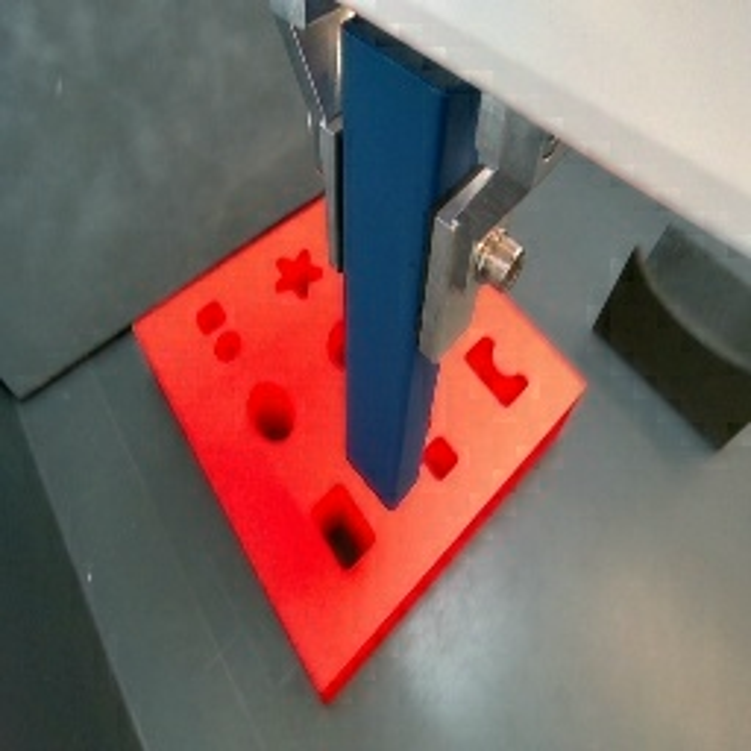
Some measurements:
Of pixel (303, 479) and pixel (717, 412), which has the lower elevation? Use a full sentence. The one that's lower is pixel (717, 412).
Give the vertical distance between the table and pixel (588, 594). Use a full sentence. Relative to the table, the height of pixel (588, 594) is 0.0cm.
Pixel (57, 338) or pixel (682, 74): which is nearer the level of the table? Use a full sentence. The one that's lower is pixel (57, 338).
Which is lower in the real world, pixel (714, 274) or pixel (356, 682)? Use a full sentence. Of pixel (714, 274) and pixel (356, 682), pixel (356, 682) is lower.
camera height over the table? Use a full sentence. The camera is 31.0cm above the table.
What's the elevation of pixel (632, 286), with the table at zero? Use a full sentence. Relative to the table, the height of pixel (632, 286) is 5.1cm.
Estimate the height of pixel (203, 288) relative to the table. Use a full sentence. Pixel (203, 288) is 5.1cm above the table.
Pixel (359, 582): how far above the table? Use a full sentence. Pixel (359, 582) is 5.0cm above the table.
